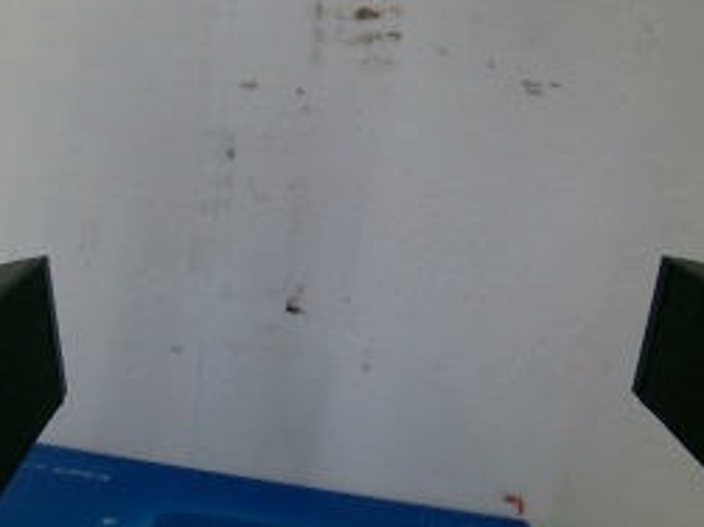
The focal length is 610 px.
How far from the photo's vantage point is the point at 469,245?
0.277 metres

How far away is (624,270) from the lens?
11.01 inches

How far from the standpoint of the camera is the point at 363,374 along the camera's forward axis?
0.916 feet

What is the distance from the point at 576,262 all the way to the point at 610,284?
0.059 ft

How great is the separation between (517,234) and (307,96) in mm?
112

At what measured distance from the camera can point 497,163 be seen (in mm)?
275

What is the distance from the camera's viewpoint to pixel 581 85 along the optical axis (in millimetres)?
274

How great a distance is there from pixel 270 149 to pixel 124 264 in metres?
0.086

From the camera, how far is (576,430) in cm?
28.3

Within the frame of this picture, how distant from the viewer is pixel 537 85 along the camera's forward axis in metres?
0.274

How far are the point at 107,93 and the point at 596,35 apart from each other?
217 millimetres

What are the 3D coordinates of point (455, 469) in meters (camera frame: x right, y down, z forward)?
(0.047, 0.094, 0.283)

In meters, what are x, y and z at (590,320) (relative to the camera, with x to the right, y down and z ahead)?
(0.105, 0.026, 0.280)

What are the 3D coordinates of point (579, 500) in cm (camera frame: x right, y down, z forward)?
(10.2, 10.8, 28.5)

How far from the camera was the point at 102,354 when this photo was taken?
0.275m

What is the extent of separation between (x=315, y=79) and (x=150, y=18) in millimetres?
80

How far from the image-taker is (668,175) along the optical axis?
0.278 metres

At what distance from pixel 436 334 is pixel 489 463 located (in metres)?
0.064
